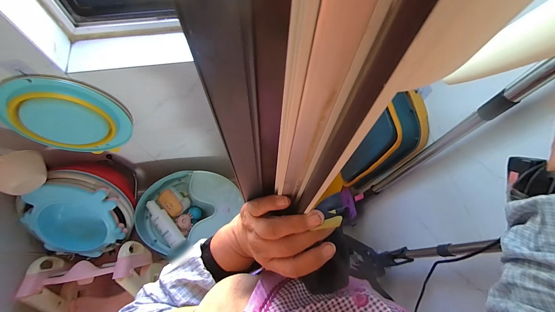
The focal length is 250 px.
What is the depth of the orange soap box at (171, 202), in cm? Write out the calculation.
Edge pixels: (162, 191), (183, 212)
Real span ≈ 13.3 cm
Apparent span = √((183 - 162)² + (212 - 191)²) = 30 px
Depth = focal length · real span / apparent span = 250 · 13.3 / 30 = 110.8 cm
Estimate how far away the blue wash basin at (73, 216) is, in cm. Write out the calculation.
Edge pixels: (20, 220), (125, 233)
Real span ≈ 40.7 cm
Apparent span = √((125 - 20)² + (233 - 220)²) = 106 px
Depth = focal length · real span / apparent span = 250 · 40.7 / 106 = 96.0 cm
